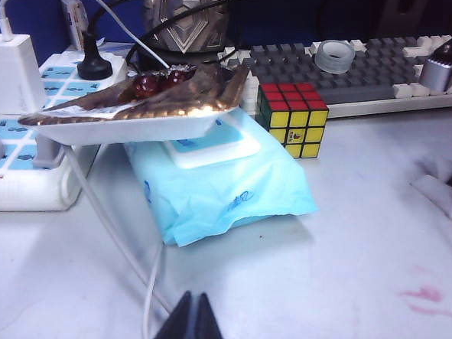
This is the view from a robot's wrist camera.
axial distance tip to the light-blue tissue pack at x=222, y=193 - 0.14m
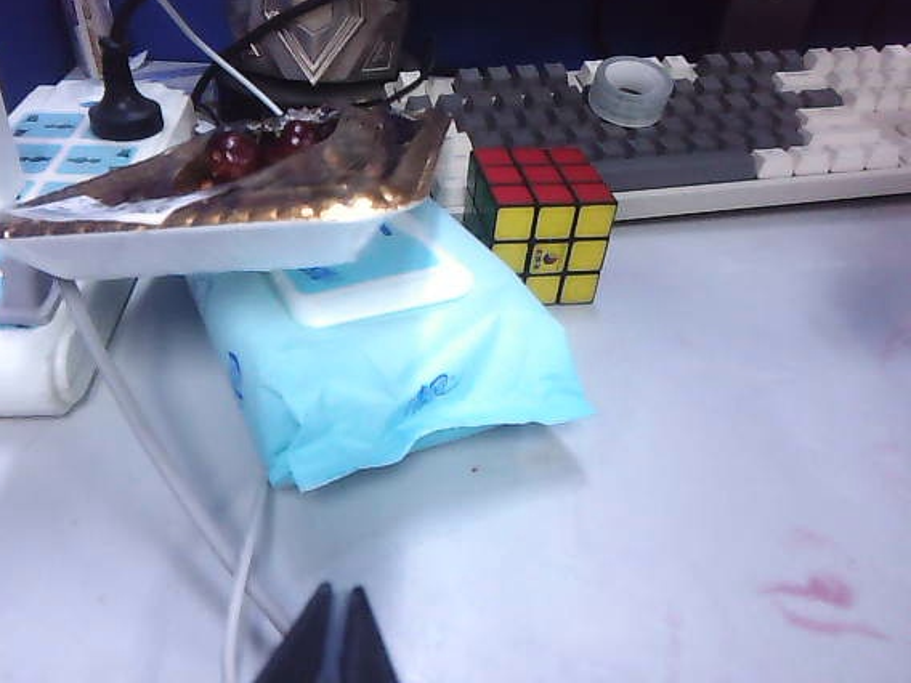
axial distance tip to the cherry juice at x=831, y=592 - 0.10m
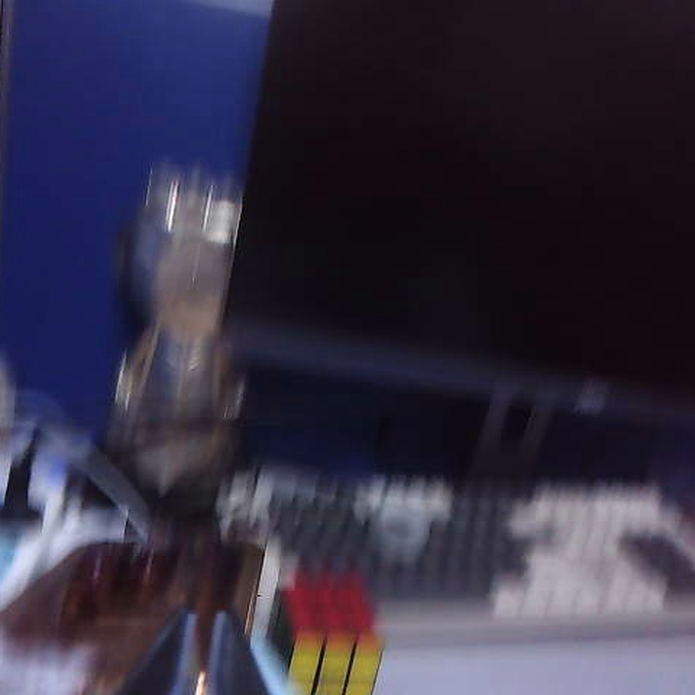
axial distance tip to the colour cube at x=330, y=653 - 0.19m
